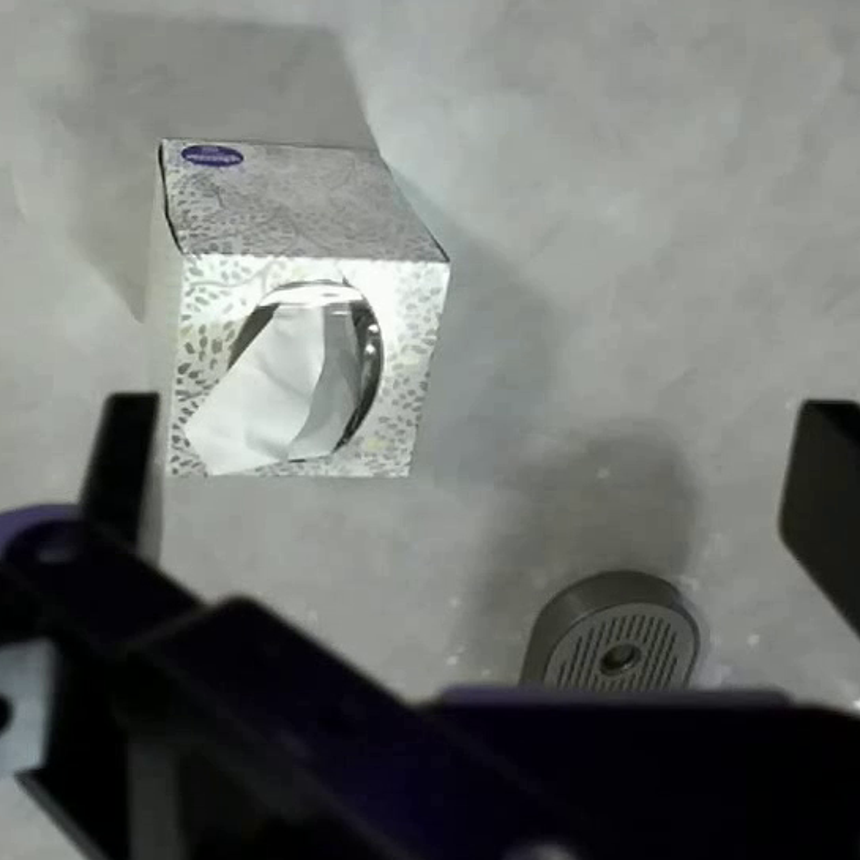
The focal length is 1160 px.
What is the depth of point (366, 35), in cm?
56.4
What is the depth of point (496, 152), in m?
0.604
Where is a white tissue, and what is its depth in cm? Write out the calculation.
Pixel: (276, 409)
Endpoints: (230, 472), (349, 323)
Span in pixels = √((349 − 230)² + (472 − 323)²) = 191 px
Real span ≈ 8.0 cm
Depth = focal length × real span / span in pixels = 1160 × 8.0 / 191 = 48.6 cm
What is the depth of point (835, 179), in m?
0.644
